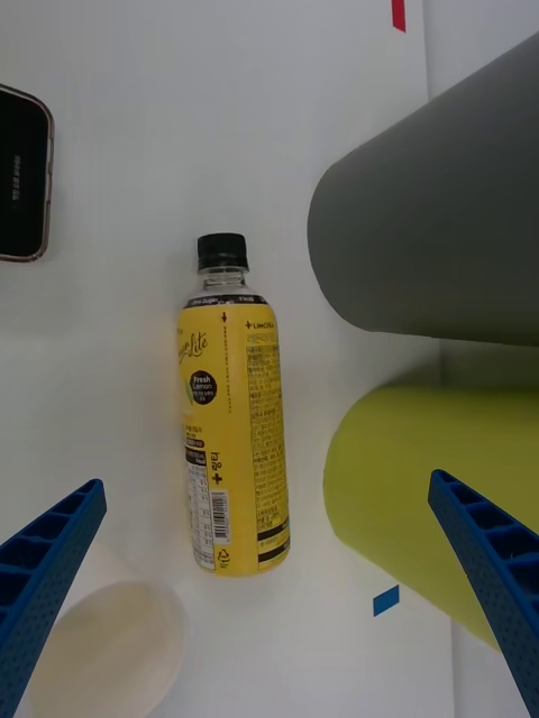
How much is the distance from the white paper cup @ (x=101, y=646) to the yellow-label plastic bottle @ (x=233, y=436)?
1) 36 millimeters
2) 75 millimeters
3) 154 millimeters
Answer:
3
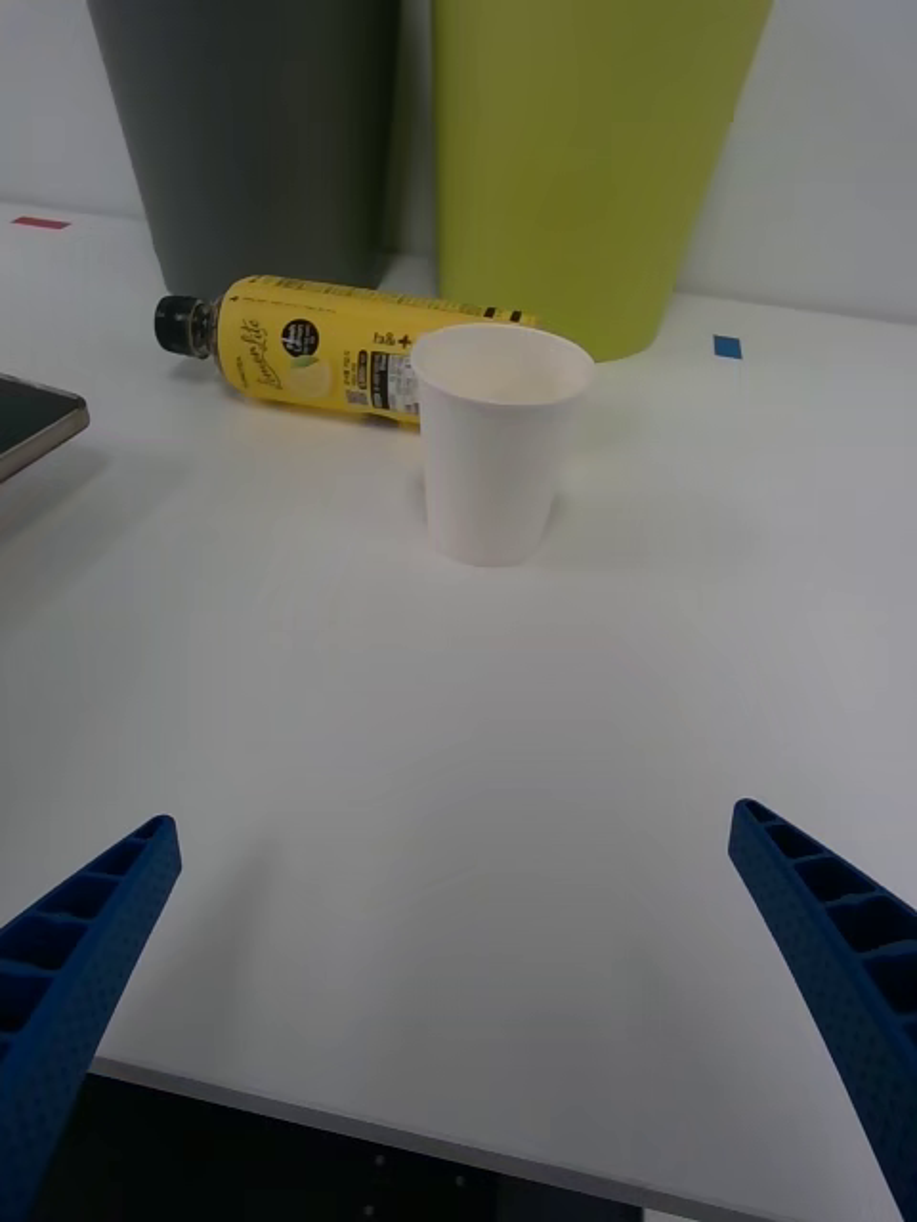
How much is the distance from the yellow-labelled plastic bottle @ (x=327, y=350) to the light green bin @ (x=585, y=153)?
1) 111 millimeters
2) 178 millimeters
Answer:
2
